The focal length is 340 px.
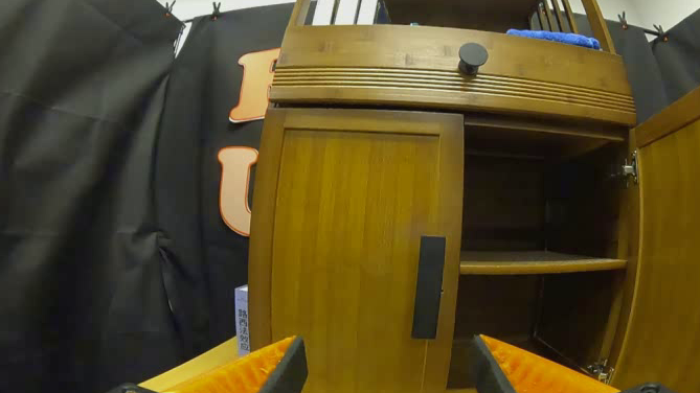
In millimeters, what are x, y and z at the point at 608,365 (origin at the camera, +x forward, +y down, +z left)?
(342, 316, -388)

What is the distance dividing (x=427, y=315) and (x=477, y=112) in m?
0.31

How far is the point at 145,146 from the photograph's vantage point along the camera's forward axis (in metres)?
0.96

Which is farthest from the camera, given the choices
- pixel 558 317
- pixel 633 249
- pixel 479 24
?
pixel 479 24

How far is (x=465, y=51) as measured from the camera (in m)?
0.38

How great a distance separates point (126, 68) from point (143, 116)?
0.20 metres

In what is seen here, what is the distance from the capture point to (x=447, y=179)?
40.5 centimetres

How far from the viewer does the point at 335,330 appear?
15.96 inches

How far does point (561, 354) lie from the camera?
0.51 meters

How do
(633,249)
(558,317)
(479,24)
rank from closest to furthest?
(633,249) < (558,317) < (479,24)

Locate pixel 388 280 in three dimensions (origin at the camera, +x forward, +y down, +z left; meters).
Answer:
(0.404, 0.120, -0.046)

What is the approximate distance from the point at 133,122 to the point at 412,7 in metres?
0.99

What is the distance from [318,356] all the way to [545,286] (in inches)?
22.09

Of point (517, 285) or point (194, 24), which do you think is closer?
point (517, 285)

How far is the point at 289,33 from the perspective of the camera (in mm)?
469

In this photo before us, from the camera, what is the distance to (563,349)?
0.51 m

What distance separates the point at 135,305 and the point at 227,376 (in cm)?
103.8

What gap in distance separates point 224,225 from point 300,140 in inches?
27.36

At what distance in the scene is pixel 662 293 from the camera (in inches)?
10.58

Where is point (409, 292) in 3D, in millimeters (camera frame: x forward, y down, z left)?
(398, 137, -72)

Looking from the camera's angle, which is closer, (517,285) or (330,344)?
(330,344)

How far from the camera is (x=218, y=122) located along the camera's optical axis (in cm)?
102.8

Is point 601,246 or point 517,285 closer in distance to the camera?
point 601,246
